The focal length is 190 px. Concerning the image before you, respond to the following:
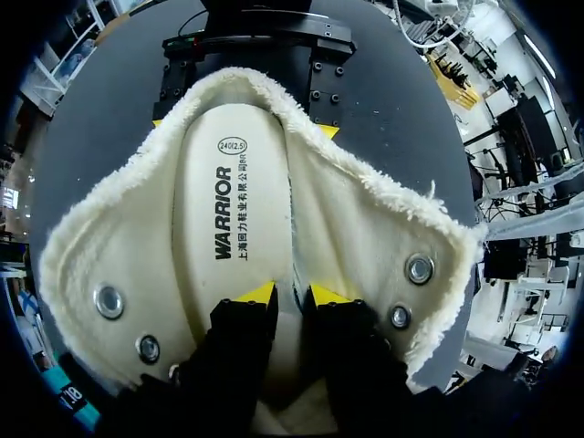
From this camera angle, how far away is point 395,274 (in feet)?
0.20

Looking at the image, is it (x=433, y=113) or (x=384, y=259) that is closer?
(x=384, y=259)

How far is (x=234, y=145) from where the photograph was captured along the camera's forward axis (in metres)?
0.10

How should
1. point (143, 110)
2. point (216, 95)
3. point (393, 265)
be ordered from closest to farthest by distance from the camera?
point (393, 265) → point (216, 95) → point (143, 110)

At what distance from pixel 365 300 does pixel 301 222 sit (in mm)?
51

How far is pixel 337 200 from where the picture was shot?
0.08 meters

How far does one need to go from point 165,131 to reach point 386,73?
9.10 inches

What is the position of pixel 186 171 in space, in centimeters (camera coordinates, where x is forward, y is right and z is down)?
(9.0, -5.8, -2.3)

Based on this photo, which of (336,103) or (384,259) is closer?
(384,259)

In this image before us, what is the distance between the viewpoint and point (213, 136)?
0.319 ft

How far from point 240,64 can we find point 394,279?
7.87 inches

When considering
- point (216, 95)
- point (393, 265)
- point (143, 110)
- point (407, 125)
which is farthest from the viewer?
point (407, 125)

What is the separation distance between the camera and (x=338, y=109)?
0.10m

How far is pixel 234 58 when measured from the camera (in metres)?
0.14

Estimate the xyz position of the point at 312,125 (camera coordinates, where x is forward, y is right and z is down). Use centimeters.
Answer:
(8.6, 0.9, -4.3)

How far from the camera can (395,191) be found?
0.06 metres

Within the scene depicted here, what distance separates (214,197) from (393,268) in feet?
0.29

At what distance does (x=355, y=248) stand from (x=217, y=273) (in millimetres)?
68

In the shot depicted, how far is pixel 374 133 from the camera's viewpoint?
0.474ft

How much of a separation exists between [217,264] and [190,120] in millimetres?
79

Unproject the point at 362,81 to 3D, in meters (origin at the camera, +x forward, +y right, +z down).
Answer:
(0.153, 0.070, -0.134)

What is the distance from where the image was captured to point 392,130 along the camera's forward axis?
0.488ft

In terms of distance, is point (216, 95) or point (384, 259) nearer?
point (384, 259)
